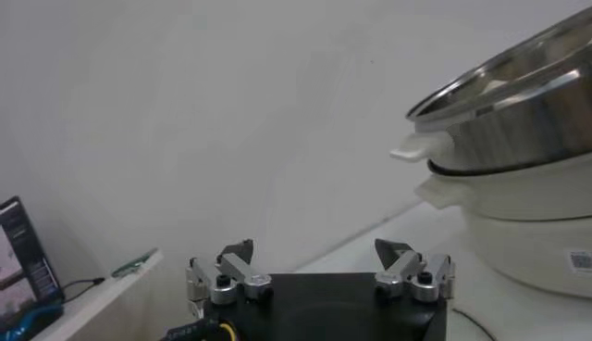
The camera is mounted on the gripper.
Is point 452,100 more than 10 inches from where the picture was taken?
Yes.
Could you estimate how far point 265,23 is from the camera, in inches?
Roughly 24.8 inches from the viewpoint.
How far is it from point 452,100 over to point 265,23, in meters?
Roughly 0.403 meters.
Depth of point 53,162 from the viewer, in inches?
Its depth is about 26.9 inches.
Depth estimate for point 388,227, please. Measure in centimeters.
Roughly 65.2 centimeters from the viewpoint.
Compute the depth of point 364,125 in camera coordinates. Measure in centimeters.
Somewhere near 65.8 centimeters.
